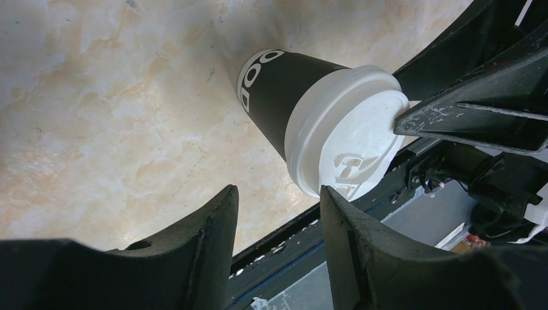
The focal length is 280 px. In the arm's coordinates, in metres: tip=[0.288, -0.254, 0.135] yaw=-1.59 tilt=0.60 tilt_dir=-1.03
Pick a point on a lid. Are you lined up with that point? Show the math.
Lid: at (343, 144)
Spot straight below the gripper: (208, 112)
Offset right in the picture ≈ 0.042 m
Offset up in the picture ≈ 0.017 m (as if seen from straight overhead; perspective puts the point's pixel below the landing spot)
Picture right, in the arm's axes = (cos(yaw), sin(yaw)) = (cos(-1.59), sin(-1.59)) = (-0.019, -1.000)
Picture up, in the arm's axes = (-sin(yaw), cos(yaw)) = (1.000, -0.019)
Move = offset right × picture right + offset up × picture up = 0.042 × (-0.019, -1.000) + 0.017 × (1.000, -0.019) = (0.016, -0.042) m
Goal = tip + move = (0.288, -0.254) + (0.016, -0.042) = (0.304, -0.296) m
Distance to move = √(0.016² + (-0.042)²) = 0.045 m
Lined up (within 0.02 m)? 0.045 ≥ 0.02, so no
